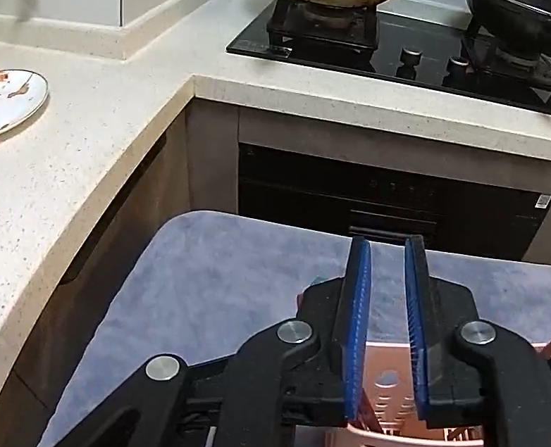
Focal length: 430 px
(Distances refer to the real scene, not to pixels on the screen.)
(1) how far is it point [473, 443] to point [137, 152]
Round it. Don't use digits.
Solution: Forty-eight centimetres
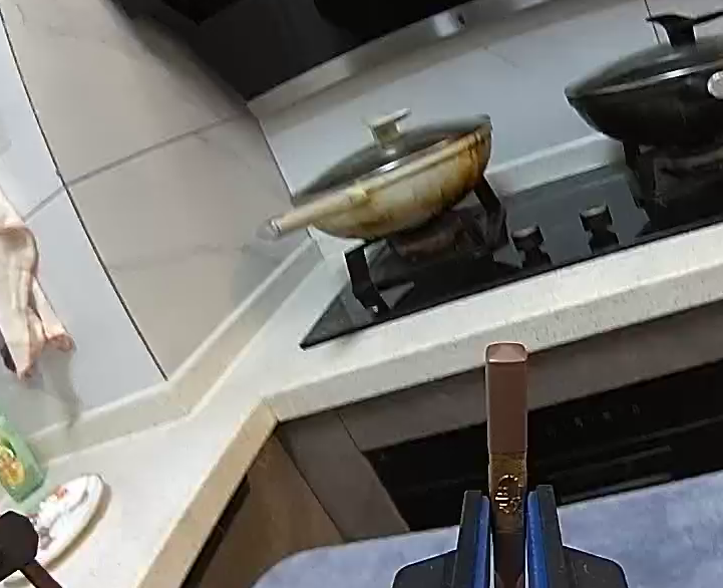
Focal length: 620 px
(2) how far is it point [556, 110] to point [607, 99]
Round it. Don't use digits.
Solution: Thirty-seven centimetres
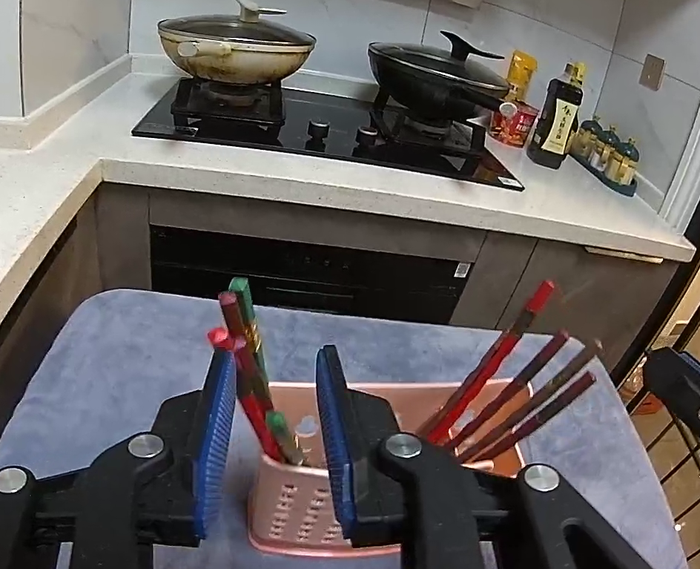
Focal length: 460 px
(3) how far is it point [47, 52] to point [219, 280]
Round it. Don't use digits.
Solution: Fifty-two centimetres
